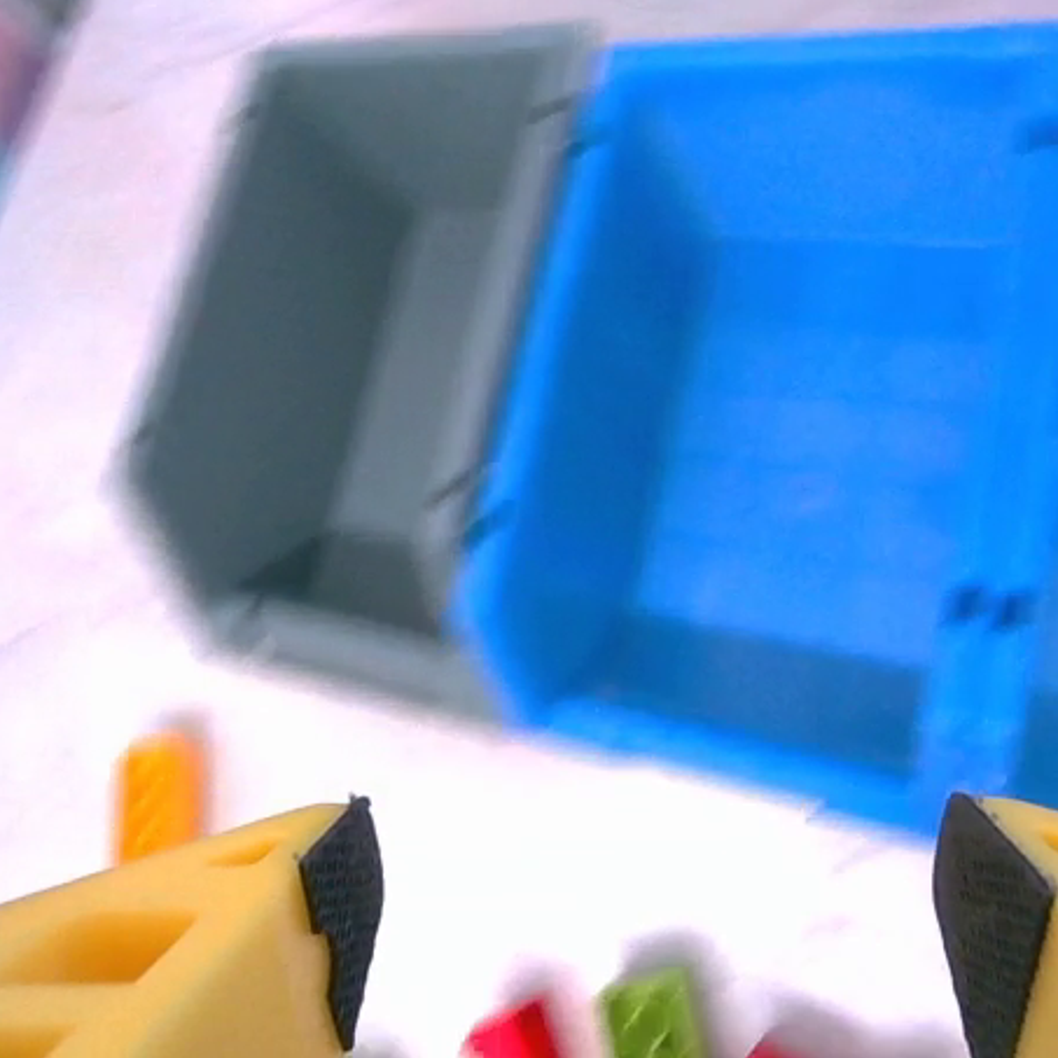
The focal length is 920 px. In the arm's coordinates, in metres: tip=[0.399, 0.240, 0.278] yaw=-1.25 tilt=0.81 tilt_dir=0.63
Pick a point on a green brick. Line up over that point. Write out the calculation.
Green brick: at (657, 1019)
Spot straight below the gripper: (862, 807)
Gap right in the picture ≈ -0.079 m
Gap up in the picture ≈ -0.072 m
Picture right, in the arm's axes = (cos(yaw), sin(yaw)) = (cos(-1.25), sin(-1.25)) = (0.315, -0.949)
Picture up, in the arm's axes = (-sin(yaw), cos(yaw)) = (0.949, 0.315)
Move = gap right · picture right + gap up · picture up = -0.079 · (0.315, -0.949) + (-0.072) · (0.949, 0.315) = (-0.093, 0.052) m
New position = tip + move = (0.399, 0.240) + (-0.093, 0.052) = (0.306, 0.292) m
Distance to move = √((-0.093)² + 0.052²) = 0.107 m
Already lined up (within 0.02 m)? 0.107 ≥ 0.02, so no
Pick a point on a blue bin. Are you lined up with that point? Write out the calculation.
Blue bin: at (958, 407)
Spot straight below the gripper: (862, 807)
Gap right in the picture ≈ 0.043 m
Gap up in the picture ≈ 0.147 m
Picture right, in the arm's axes = (cos(yaw), sin(yaw)) = (cos(-1.25), sin(-1.25)) = (0.315, -0.949)
Picture up, in the arm's axes = (-sin(yaw), cos(yaw)) = (0.949, 0.315)
Move = gap right · picture right + gap up · picture up = 0.043 · (0.315, -0.949) + 0.147 · (0.949, 0.315) = (0.153, 0.005) m
New position = tip + move = (0.399, 0.240) + (0.153, 0.005) = (0.552, 0.245) m
Distance to move = √(0.153² + 0.005²) = 0.153 m
Lined up (within 0.02 m)? 0.153 ≥ 0.02, so no
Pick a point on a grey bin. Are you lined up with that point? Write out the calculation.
Grey bin: at (349, 337)
Spot straight below the gripper: (862, 807)
Gap right in the picture ≈ -0.226 m
Gap up in the picture ≈ 0.213 m
Picture right, in the arm's axes = (cos(yaw), sin(yaw)) = (cos(-1.25), sin(-1.25)) = (0.315, -0.949)
Picture up, in the arm's axes = (-sin(yaw), cos(yaw)) = (0.949, 0.315)
Move = gap right · picture right + gap up · picture up = -0.226 · (0.315, -0.949) + 0.213 · (0.949, 0.315) = (0.131, 0.282) m
New position = tip + move = (0.399, 0.240) + (0.131, 0.282) = (0.530, 0.522) m
Distance to move = √(0.131² + 0.282²) = 0.311 m
Lined up (within 0.02 m)? 0.311 ≥ 0.02, so no
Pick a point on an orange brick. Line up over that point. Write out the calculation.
Orange brick: at (157, 795)
Spot straight below the gripper: (862, 807)
Gap right in the picture ≈ -0.320 m
Gap up in the picture ≈ 0.004 m
Picture right, in the arm's axes = (cos(yaw), sin(yaw)) = (cos(-1.25), sin(-1.25)) = (0.315, -0.949)
Picture up, in the arm's axes = (-sin(yaw), cos(yaw)) = (0.949, 0.315)
Move = gap right · picture right + gap up · picture up = -0.320 · (0.315, -0.949) + 0.004 · (0.949, 0.315) = (-0.097, 0.305) m
New position = tip + move = (0.399, 0.240) + (-0.097, 0.305) = (0.302, 0.545) m
Distance to move = √((-0.097)² + 0.305²) = 0.320 m
Already lined up (within 0.02 m)? 0.320 ≥ 0.02, so no
